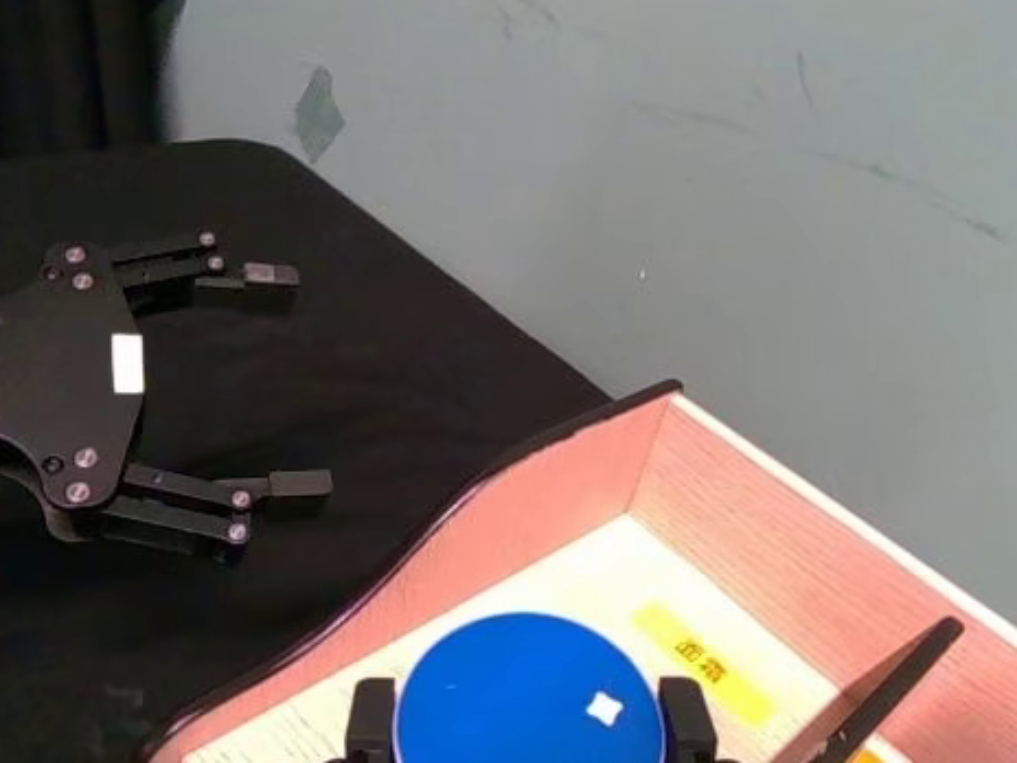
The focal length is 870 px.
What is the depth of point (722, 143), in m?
0.42
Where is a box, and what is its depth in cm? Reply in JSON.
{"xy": [757, 544], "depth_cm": 27.5}
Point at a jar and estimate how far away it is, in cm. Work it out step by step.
Pixel: (522, 735)
Edges: (395, 754), (663, 754)
Apparent size = 663 - 395 = 268 px
Real size ≈ 4.5 cm
Distance = focal length × real size / apparent size = 870 × 4.5 / 268 = 14.6 cm
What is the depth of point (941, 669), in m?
0.24
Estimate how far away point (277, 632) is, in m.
0.35
